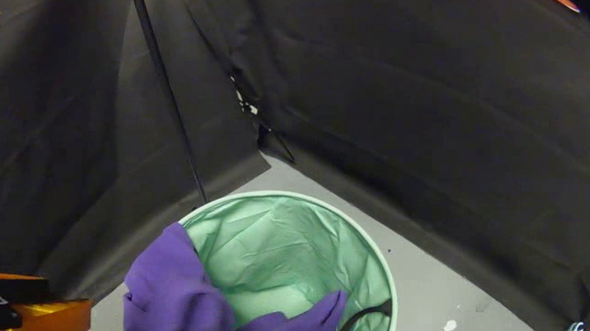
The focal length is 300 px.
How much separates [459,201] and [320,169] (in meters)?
0.51

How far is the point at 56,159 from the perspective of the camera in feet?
2.03

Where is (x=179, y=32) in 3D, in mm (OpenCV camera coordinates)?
(-320, -495, 779)

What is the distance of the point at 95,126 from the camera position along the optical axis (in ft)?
2.27

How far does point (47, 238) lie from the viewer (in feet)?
2.07

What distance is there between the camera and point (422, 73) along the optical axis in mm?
620

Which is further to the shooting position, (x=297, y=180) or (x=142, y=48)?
(x=297, y=180)

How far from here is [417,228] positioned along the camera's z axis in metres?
0.93

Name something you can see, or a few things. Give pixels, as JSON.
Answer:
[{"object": "hamper", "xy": [370, 265]}, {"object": "purple garment", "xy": [178, 311]}]

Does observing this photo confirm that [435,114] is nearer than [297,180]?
Yes

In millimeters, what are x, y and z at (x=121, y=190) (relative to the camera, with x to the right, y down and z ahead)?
(-548, 64, 810)

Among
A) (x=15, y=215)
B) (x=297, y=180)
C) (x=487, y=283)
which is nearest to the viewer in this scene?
(x=15, y=215)

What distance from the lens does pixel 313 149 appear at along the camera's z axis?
1049 millimetres

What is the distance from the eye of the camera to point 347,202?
41.31 inches

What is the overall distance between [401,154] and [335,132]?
0.732ft

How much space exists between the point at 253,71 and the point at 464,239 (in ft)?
3.04

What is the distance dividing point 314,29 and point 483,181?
2.035 feet

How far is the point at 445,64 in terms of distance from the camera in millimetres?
565
